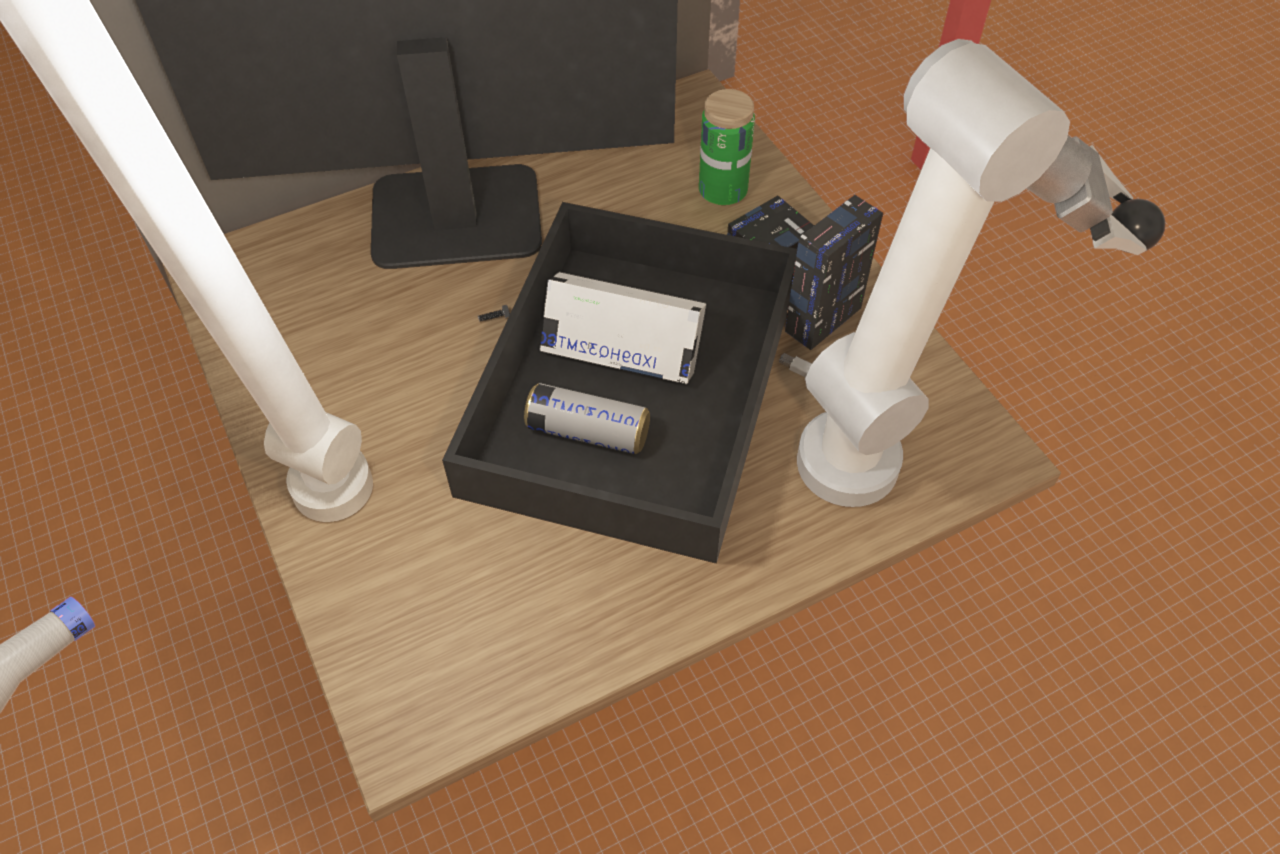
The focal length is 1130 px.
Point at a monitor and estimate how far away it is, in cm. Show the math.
Pixel: (420, 101)
Edges: (192, 134), (673, 134)
Size in the image = 673 - 192 = 481 px
True size: about 57.6 cm
Depth = focal length * true size / size in the image = 1130 * 57.6 / 481 = 135.3 cm
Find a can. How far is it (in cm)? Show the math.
Pixel: (587, 418)
Edges: (526, 403), (647, 432)
Size in the image = sqrt((647 - 526)^2 + (432 - 403)^2) = 124 px
True size: about 14.0 cm
Depth = focal length * true size / size in the image = 1130 * 14.0 / 124 = 127.6 cm
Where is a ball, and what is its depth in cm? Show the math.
Pixel: (1141, 220)
Edges: (1125, 201), (1161, 237)
Size in the image = sqrt((1161 - 1125)^2 + (237 - 201)^2) = 51 px
True size: about 5.2 cm
Depth = focal length * true size / size in the image = 1130 * 5.2 / 51 = 115.2 cm
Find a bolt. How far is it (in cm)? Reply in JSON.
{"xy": [495, 314], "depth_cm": 138.3}
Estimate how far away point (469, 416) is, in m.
1.22
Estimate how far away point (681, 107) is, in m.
1.62
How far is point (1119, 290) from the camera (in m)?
2.47
